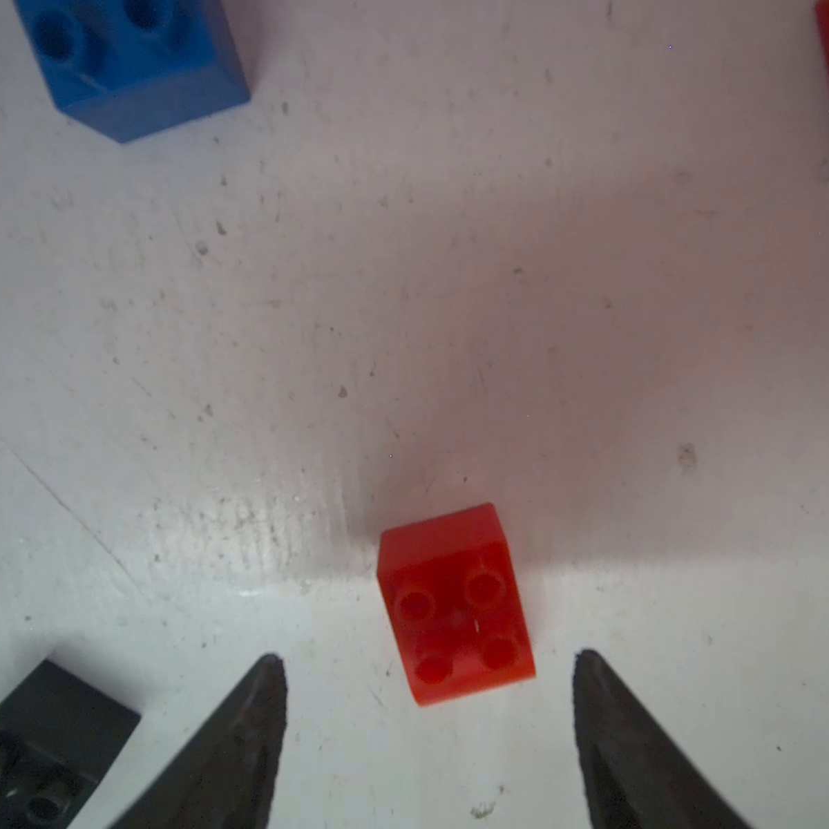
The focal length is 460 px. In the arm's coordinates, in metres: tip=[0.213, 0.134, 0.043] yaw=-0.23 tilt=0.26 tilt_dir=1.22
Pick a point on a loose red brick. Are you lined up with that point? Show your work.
Loose red brick: pixel (452, 603)
Spot straight below the gripper: (436, 630)
Offset right in the image ≈ 0.004 m
Offset up in the image ≈ 0.006 m
Image right, in the arm's axes = (cos(yaw), sin(yaw)) = (cos(-0.23), sin(-0.23)) = (0.974, -0.228)
Image up, in the arm's axes = (-sin(yaw), cos(yaw)) = (0.228, 0.974)
Move = offset right × image right + offset up × image up = 0.004 × (0.974, -0.228) + 0.006 × (0.228, 0.974) = (0.005, 0.005) m
New position = tip + move = (0.213, 0.134) + (0.005, 0.005) = (0.218, 0.139) m
Distance to move = √(0.005² + 0.005²) = 0.007 m
Lined up (within 0.02 m)? 0.007 < 0.02, so yes
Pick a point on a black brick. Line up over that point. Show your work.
Black brick: pixel (36, 747)
Spot straight below the gripper: (436, 630)
Offset right in the image ≈ -0.101 m
Offset up in the image ≈ -0.033 m
Image right, in the arm's axes = (cos(yaw), sin(yaw)) = (cos(-0.23), sin(-0.23)) = (0.974, -0.228)
Image up, in the arm's axes = (-sin(yaw), cos(yaw)) = (0.228, 0.974)
Move = offset right × image right + offset up × image up = -0.101 × (0.974, -0.228) + (-0.033) × (0.228, 0.974) = (-0.106, -0.009) m
New position = tip + move = (0.213, 0.134) + (-0.106, -0.009) = (0.107, 0.125) m
Distance to move = √((-0.106)² + (-0.009)²) = 0.106 m
Lined up to begin with (within 0.02 m)? 0.106 ≥ 0.02, so no
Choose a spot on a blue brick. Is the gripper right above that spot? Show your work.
Blue brick: pixel (136, 64)
Spot straight below the gripper: (436, 630)
Offset right in the image ≈ -0.057 m
Offset up in the image ≈ 0.111 m
Image right, in the arm's axes = (cos(yaw), sin(yaw)) = (cos(-0.23), sin(-0.23)) = (0.974, -0.228)
Image up, in the arm's axes = (-sin(yaw), cos(yaw)) = (0.228, 0.974)
Move = offset right × image right + offset up × image up = -0.057 × (0.974, -0.228) + 0.111 × (0.228, 0.974) = (-0.030, 0.121) m
New position = tip + move = (0.213, 0.134) + (-0.030, 0.121) = (0.183, 0.255) m
Distance to move = √((-0.030)² + 0.121²) = 0.125 m
Lined up (within 0.02 m)? 0.125 ≥ 0.02, so no
